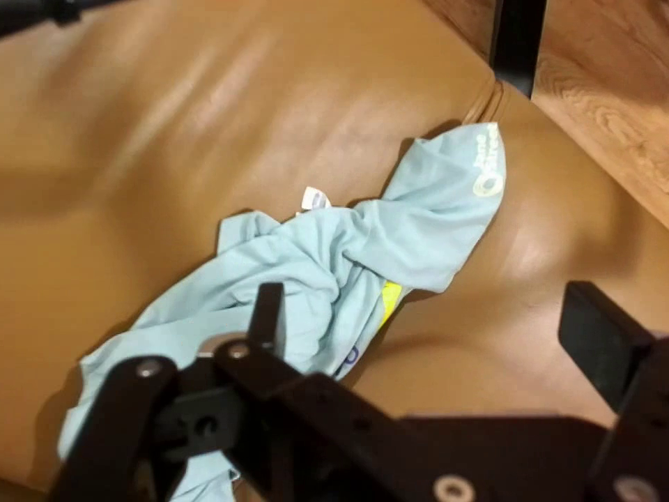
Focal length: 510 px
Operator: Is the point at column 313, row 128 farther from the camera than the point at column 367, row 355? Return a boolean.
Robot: False
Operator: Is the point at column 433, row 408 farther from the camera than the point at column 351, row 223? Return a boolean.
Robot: True
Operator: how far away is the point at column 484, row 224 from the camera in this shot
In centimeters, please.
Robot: ~41.4cm.
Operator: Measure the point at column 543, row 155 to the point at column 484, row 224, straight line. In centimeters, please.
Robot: ~9.7cm.
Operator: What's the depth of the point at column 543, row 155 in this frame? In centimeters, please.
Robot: ~45.2cm.
